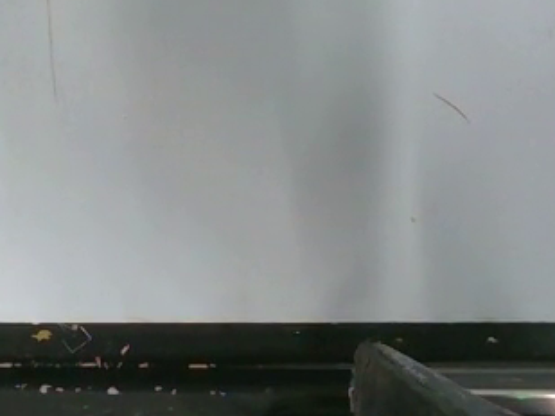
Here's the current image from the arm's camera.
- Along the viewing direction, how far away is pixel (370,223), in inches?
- 11.7 inches.
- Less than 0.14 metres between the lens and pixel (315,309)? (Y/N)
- N.
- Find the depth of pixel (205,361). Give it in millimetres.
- 327 millimetres.
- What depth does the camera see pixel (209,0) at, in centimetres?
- 28.8 centimetres.
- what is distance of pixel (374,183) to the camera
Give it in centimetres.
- 29.4 centimetres.
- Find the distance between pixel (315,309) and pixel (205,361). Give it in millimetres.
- 56 millimetres.
